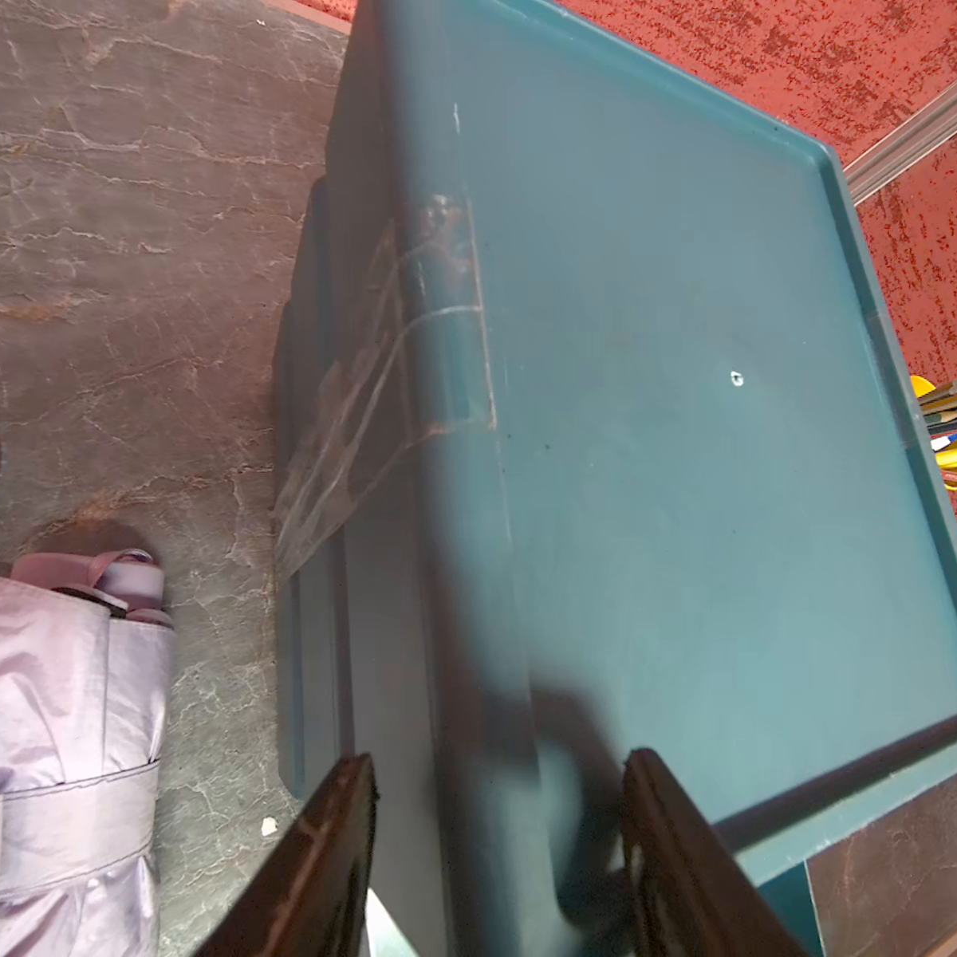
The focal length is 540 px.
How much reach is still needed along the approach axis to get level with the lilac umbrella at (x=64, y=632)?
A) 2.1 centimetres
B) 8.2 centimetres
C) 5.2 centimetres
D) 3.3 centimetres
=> B)
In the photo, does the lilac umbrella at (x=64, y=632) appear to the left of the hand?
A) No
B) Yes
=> B)
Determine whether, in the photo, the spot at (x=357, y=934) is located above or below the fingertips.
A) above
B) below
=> B)
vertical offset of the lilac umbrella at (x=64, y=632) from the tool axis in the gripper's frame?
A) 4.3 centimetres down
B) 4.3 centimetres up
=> A)
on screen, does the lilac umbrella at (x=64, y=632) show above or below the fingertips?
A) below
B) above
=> B)
